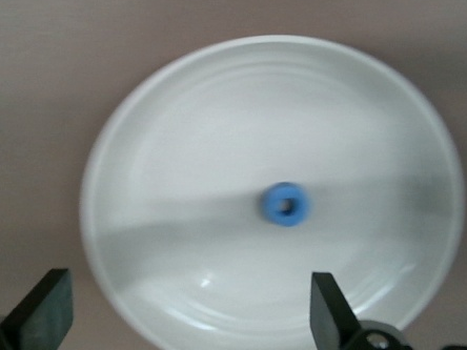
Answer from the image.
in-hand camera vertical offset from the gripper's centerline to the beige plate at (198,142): Up 4.7 cm
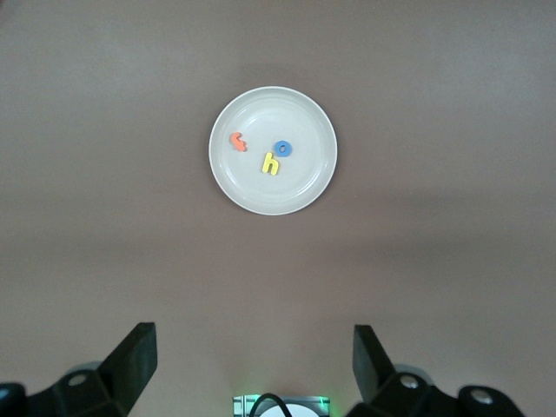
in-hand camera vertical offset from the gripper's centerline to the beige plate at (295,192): Up 4.3 cm
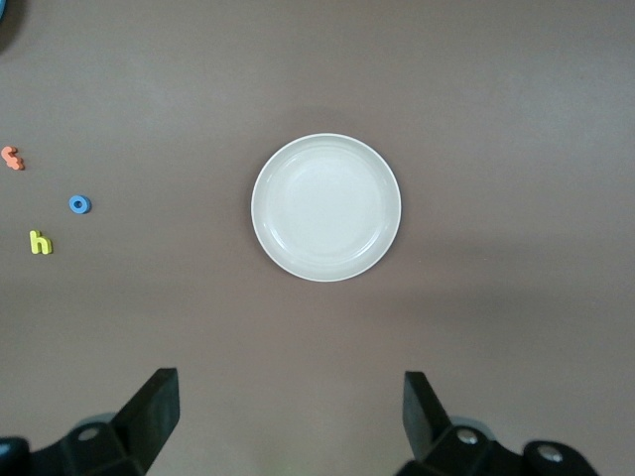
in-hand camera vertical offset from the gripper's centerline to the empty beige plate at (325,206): Up 6.2 cm
